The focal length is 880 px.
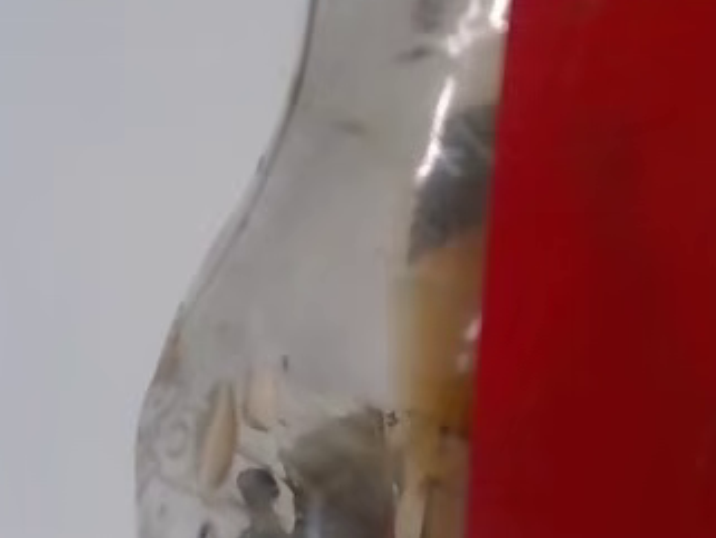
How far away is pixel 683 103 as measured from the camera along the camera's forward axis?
0.537ft

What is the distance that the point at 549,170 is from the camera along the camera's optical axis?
0.154 meters

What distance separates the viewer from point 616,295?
0.151 meters

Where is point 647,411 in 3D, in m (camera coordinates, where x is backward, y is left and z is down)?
(-0.145, -0.049, 0.024)

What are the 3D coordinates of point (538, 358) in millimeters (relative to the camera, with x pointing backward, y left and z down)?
(-145, -30, 15)

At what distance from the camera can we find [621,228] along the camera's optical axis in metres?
0.155

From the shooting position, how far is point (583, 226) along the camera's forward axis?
0.152 m

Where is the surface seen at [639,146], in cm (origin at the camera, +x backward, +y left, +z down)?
(-15.9, -5.1, -2.2)

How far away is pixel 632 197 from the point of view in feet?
0.516

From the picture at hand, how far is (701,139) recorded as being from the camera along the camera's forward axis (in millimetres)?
165

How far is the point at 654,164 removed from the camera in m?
0.160

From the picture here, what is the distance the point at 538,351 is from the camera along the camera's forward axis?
0.477ft
